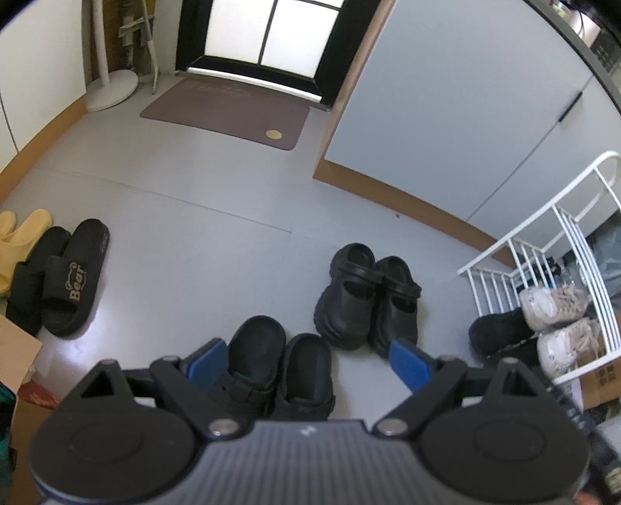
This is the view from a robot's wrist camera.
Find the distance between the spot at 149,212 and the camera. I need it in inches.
23.9 inches
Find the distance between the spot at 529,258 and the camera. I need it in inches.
31.7 inches
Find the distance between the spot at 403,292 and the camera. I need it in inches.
22.9 inches
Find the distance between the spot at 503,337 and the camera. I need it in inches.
23.4 inches
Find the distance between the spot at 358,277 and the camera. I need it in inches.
22.2 inches
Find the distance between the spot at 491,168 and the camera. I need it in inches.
24.4 inches
